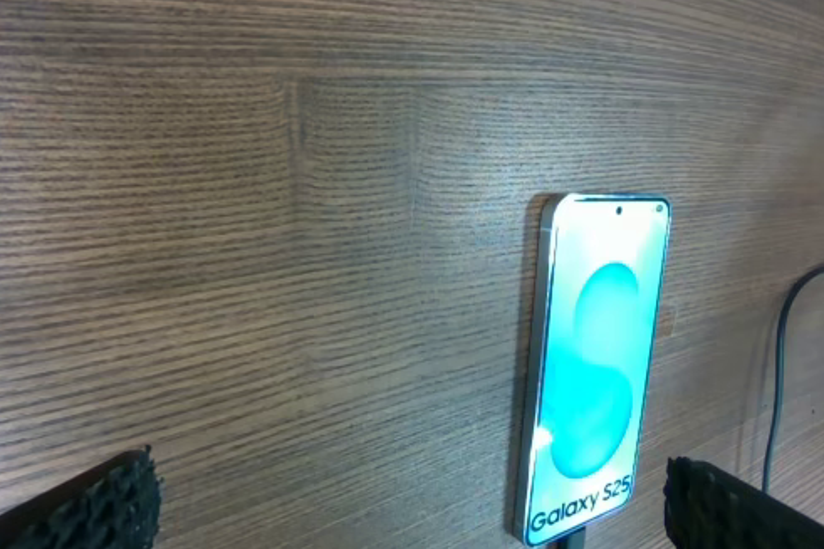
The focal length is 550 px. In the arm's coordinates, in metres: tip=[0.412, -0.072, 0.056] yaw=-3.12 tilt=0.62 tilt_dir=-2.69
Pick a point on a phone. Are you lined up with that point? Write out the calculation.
Phone: at (601, 254)
Going straight down, the gripper lands at: (281, 367)
Gap right in the picture ≈ 0.124 m
Gap up in the picture ≈ 0.024 m
Picture right, in the arm's axes = (cos(yaw), sin(yaw)) = (cos(-3.12), sin(-3.12)) = (-1.000, -0.022)
Picture up, in the arm's axes = (-sin(yaw), cos(yaw)) = (0.022, -1.000)
Move = gap right * picture right + gap up * picture up = 0.124 * (-1.000, -0.022) + 0.024 * (0.022, -1.000) = (-0.123, -0.027) m
Target = tip + move = (0.412, -0.072) + (-0.123, -0.027) = (0.289, -0.099) m
Distance to move = sqrt((-0.123)^2 + (-0.027)^2) = 0.126 m
Lined up (within 0.02 m)? 0.126 >= 0.02, so no
